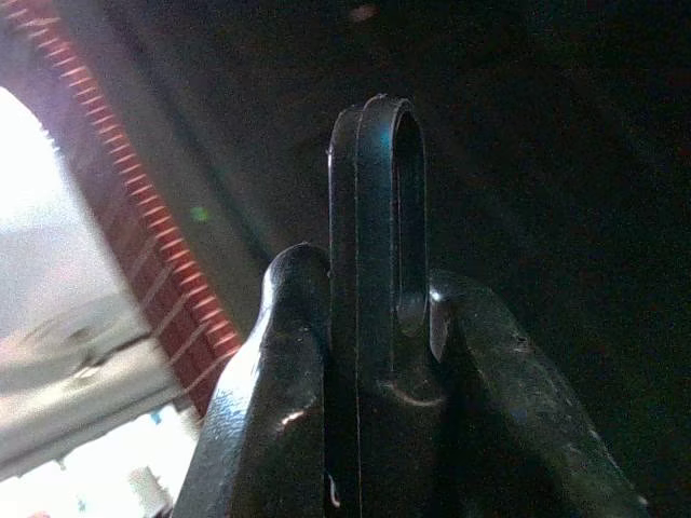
For this image, determine the depth of pixel [376, 111]. (Unit: m) Leave out the unit. 0.070
Find the distance between pixel [409, 356] and pixel [376, 111]. (Unit: m) Leave out the unit. 0.038
Depth to pixel [346, 360], please. (Unit: m) Leave out the unit. 0.066
Depth to pixel [450, 301], please. (Unit: m) Leave out the unit. 0.073
From where this photo was taken, how far away is pixel [388, 397]? (Unit: m) Leave out the unit. 0.063
Pixel [450, 301] to pixel [475, 309], how far? (Unit: m) Leave out the unit. 0.004
How much distance lies between pixel [452, 357] and pixel [388, 397], point to point? (Unit: m) Leave out the unit. 0.012
Give the depth of pixel [475, 309] relative to the camera. (Unit: m) Leave out the unit. 0.071
